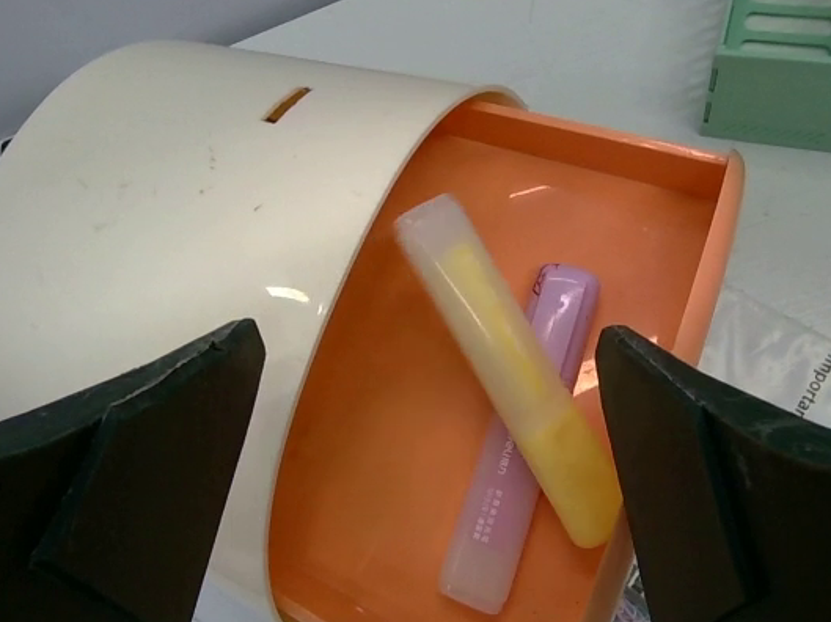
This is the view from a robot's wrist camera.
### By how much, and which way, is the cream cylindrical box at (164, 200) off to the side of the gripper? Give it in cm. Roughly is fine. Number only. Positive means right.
-9

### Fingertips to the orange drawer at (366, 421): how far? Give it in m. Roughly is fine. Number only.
0.09

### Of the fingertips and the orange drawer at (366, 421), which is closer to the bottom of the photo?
the orange drawer at (366, 421)

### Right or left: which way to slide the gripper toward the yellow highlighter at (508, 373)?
right

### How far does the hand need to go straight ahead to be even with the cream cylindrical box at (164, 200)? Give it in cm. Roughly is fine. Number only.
6

